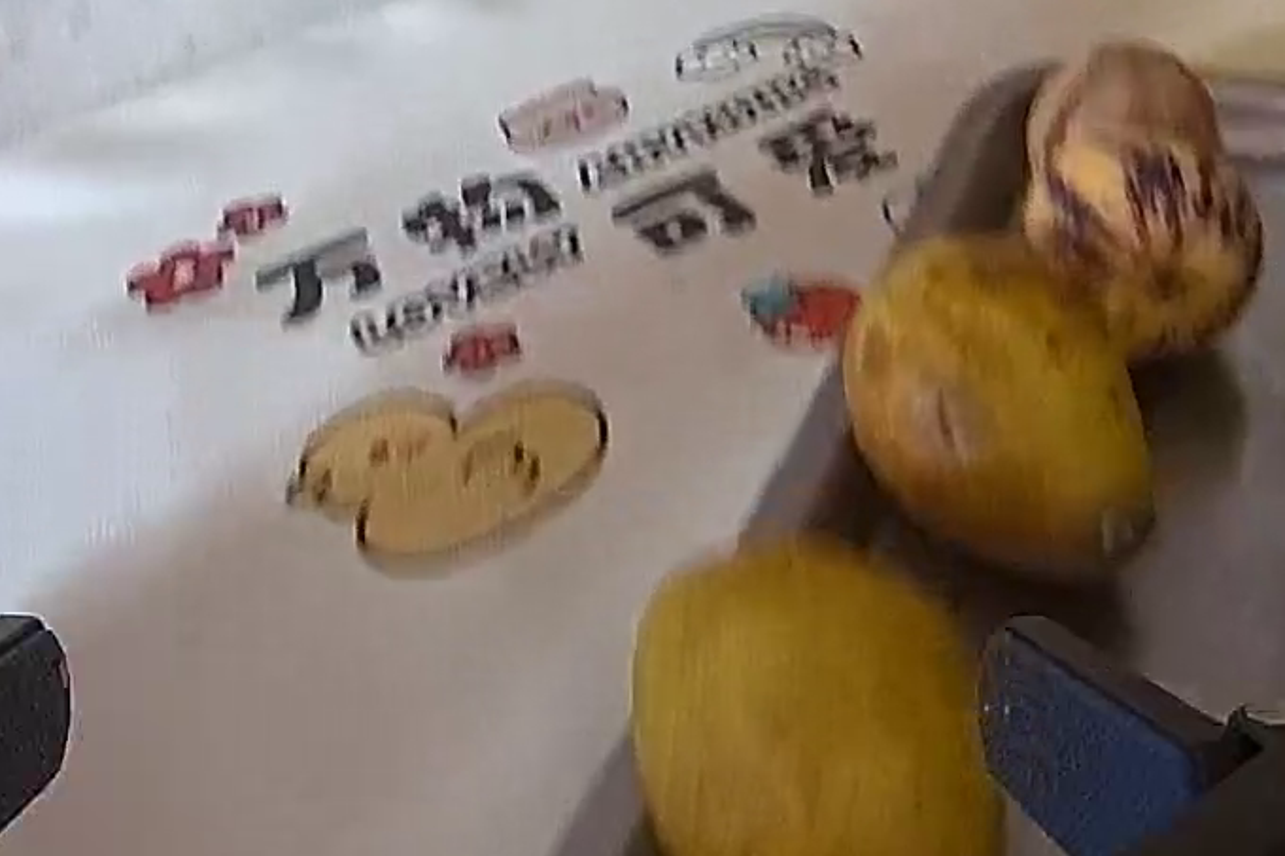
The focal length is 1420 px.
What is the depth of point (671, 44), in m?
0.462
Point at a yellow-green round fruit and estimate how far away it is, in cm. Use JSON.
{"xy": [983, 382], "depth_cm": 23.9}
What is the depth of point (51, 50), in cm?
49.4
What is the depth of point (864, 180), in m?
0.375
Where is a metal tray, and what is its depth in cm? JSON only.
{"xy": [1236, 611], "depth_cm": 23.4}
